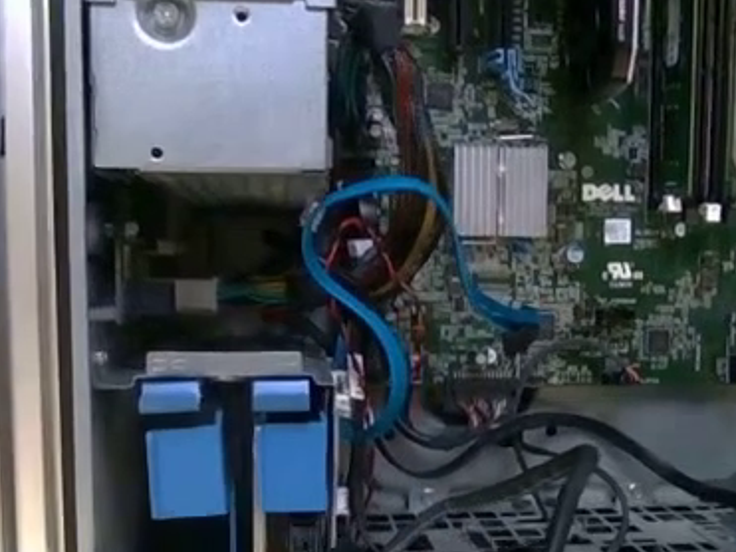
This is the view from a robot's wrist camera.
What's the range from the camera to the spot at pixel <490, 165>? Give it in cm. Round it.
Around 37 cm.
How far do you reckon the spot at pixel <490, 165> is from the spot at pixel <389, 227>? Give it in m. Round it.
Best guess: 0.08 m.
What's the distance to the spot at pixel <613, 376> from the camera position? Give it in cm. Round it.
Around 37 cm.
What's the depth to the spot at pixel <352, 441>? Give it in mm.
295 mm.
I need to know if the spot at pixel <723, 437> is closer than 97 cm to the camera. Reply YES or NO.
YES.
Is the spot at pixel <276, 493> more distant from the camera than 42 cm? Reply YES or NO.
NO.
